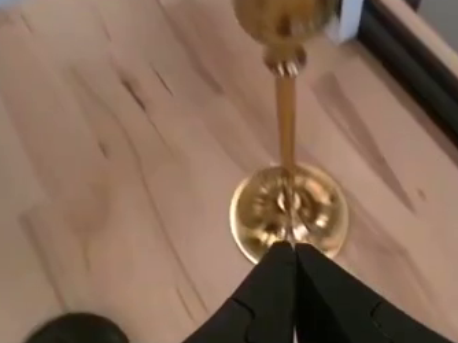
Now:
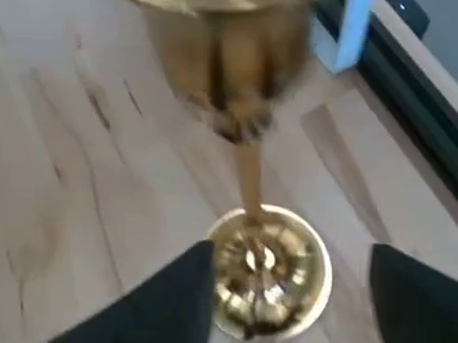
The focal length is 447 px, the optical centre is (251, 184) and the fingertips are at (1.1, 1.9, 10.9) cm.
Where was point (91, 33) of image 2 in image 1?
[119, 30]
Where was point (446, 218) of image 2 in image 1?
[446, 161]
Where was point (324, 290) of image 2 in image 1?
[344, 229]
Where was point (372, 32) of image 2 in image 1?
[370, 6]
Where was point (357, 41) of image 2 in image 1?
[355, 16]
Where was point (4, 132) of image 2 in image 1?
[52, 119]
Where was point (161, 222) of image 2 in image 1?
[198, 183]
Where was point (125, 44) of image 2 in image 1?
[151, 36]
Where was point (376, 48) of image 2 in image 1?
[375, 20]
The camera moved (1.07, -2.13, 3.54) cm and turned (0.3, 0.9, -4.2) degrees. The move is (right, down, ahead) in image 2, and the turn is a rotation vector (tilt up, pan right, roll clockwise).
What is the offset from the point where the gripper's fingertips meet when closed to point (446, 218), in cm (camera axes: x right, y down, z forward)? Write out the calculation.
Match in image 1: (446, 161)
Lens distortion: small
Without the rotation = (446, 161) rotated by (-0.3, -0.9, 4.2) degrees = (439, 177)
Disparity in y = 177 − 218 = -41 px
Pixels from centre = 177 − 184 = -7 px
Depth = (focal length × move down − pixels from centre × move ahead) ÷ disparity = (447 × (-2.13) − (-7) × 3.54) ÷ (-41) = (-952.11 − (-24.78)) ÷ (-41) = -927.33 ÷ (-41) = 22.6 cm
Right of the camera = (x − centre x) × depth ÷ focal length = (446 − 251) × 22.6 ÷ 447 = 9.9 cm
Down from the camera = (y − centre y) × depth ÷ focal length = (218 − 184) × 22.6 ÷ 447 = 1.7 cm
From the fingertips = (right, down, depth) − fingertips = (9.9, 1.7, 22.6) − (1.1, 1.9, 10.9) = (8.8, -0.2, 11.7) cm
Would the fingertips close on that exact spot? no
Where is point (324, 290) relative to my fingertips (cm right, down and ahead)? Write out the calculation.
Match in image 1: (344, 229)
Lens distortion: small
Without the rotation = (344, 229) rotated by (-0.3, -0.9, 4.2) degrees = (333, 238)
Disparity in y = 238 − 290 = -52 px
Pixels from centre = 238 − 184 = 54 px
Depth = (focal length × move down − pixels from centre × move ahead) ÷ disparity = (447 × (-2.13) − 54 × 3.54) ÷ (-52) = (-952.11 − 191.16) ÷ (-52) = -1143.27 ÷ (-52) = 22.0 cm
Right of the camera = (x − centre x) × depth ÷ focal length = (324 − 251) × 22.0 ÷ 447 = 3.6 cm
Down from the camera = (y − centre y) × depth ÷ focal length = (290 − 184) × 22.0 ÷ 447 = 5.2 cm
From the fingertips = (right, down, depth) − fingertips = (3.6, 5.2, 22.0) − (1.1, 1.9, 10.9) = (2.5, 3.3, 11.1) cm
Would the fingertips close on that exact spot? no
